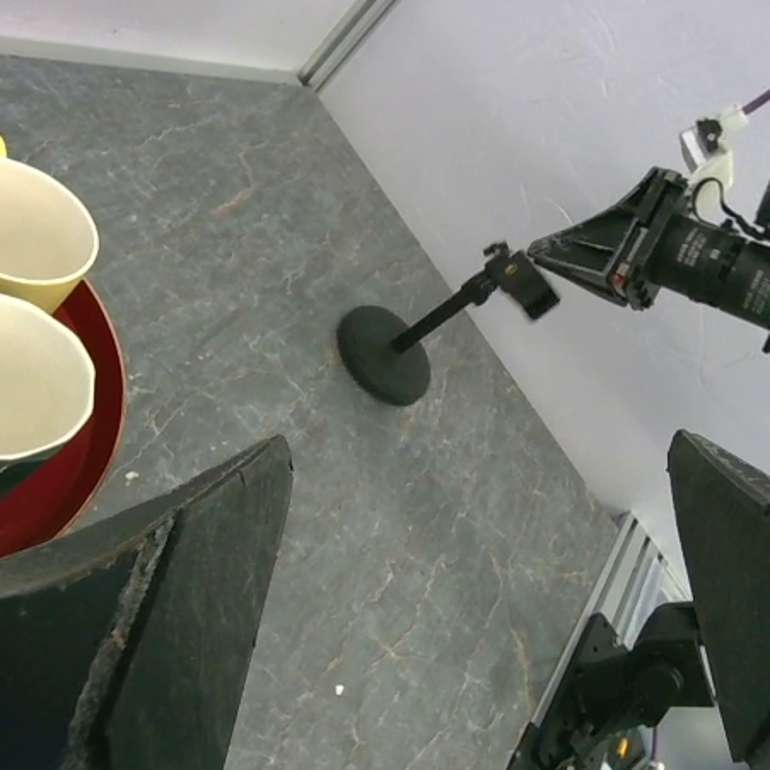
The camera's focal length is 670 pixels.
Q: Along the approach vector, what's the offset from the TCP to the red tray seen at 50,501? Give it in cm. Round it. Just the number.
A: 10
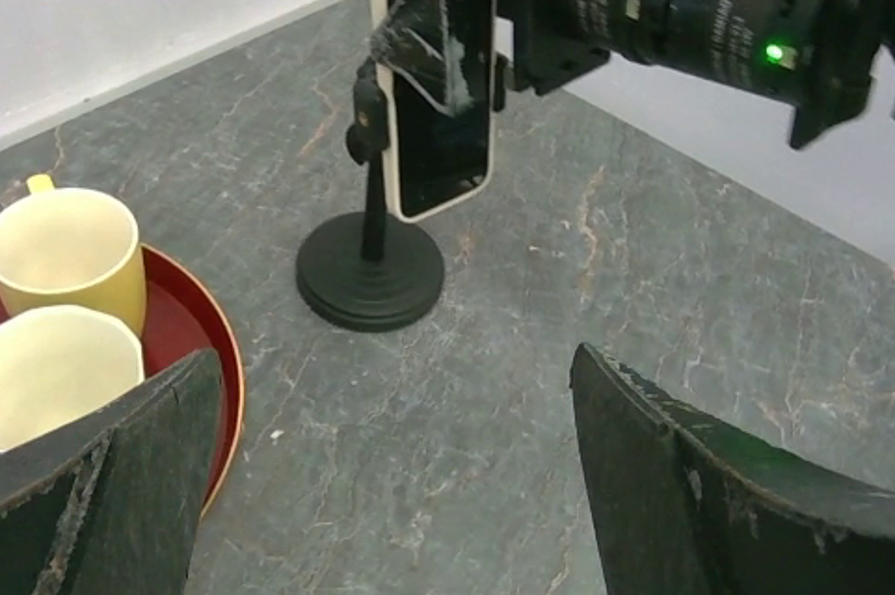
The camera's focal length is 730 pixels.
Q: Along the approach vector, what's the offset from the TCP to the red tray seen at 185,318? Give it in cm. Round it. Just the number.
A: 22
